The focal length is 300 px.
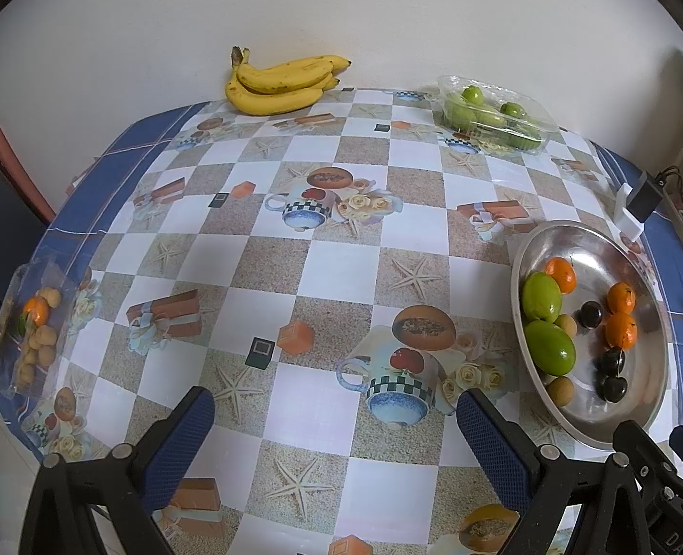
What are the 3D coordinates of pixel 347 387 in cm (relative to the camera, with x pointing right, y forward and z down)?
(0.5, 21.0, 8.2)

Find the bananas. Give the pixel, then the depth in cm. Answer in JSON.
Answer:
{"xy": [280, 87], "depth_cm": 40.3}

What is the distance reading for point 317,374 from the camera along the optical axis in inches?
8.53

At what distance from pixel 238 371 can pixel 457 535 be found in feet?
0.713

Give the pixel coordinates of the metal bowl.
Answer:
(586, 268)

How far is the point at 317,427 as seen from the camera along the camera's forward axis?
19.6 cm

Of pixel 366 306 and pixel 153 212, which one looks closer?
pixel 366 306

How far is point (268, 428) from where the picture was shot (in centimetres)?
19.6

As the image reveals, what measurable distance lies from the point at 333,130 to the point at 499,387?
381 millimetres

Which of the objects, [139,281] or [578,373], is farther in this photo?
[139,281]

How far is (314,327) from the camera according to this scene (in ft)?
0.785

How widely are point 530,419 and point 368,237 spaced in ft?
0.731

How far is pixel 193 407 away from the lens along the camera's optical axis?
0.273ft

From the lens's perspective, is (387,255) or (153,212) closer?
(387,255)

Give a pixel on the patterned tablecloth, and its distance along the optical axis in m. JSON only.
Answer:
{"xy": [342, 271], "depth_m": 0.266}

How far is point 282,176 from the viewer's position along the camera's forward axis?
0.342 metres

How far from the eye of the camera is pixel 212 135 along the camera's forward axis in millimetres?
421

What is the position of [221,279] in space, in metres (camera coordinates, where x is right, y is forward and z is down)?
(-0.116, 0.270, 0.001)

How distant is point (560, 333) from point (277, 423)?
0.238 meters

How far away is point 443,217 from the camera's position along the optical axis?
29.3cm
